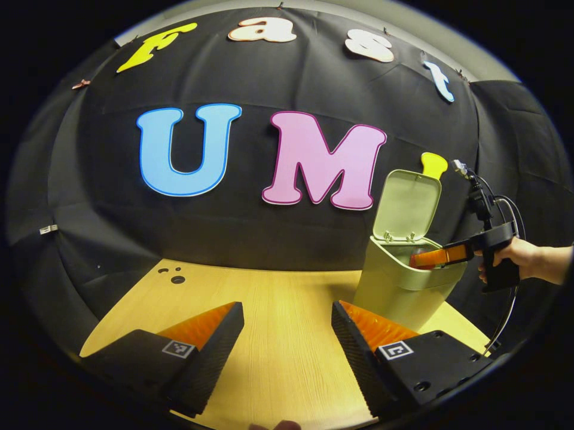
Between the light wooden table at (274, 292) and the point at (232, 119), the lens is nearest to the point at (232, 119).
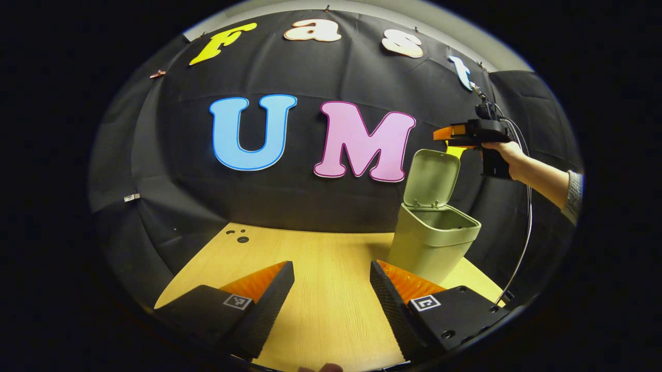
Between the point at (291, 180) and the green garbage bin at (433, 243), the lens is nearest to the green garbage bin at (433, 243).
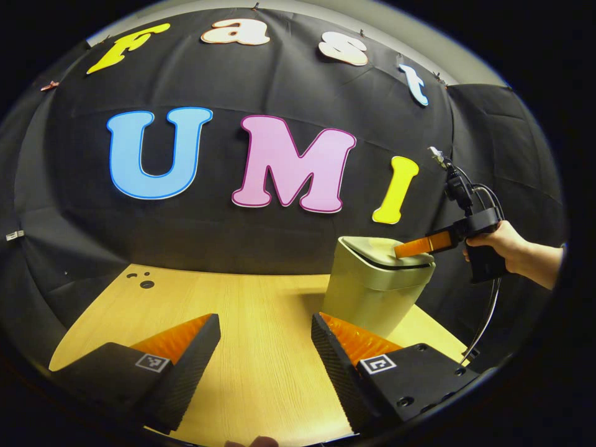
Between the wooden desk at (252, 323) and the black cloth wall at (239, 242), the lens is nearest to the wooden desk.
